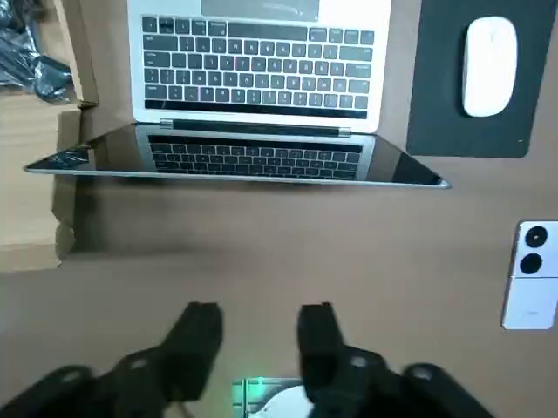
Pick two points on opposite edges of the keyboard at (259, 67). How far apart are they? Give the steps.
Actual size ≈ 27.5 cm
Endpoints: (143, 62), (371, 72)
Size in pixels = √((371 − 143)² + (72 − 62)²) = 228 px
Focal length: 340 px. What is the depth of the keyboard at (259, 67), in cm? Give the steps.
Distance = focal length × actual size / size in pixels = 340 × 27.5 / 228 = 41.0 cm
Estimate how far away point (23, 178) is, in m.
0.37
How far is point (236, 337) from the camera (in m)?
0.49
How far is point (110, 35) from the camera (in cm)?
39.6
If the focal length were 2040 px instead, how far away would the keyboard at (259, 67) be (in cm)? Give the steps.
Distance = focal length × actual size / size in pixels = 2040 × 27.5 / 228 = 246.1 cm
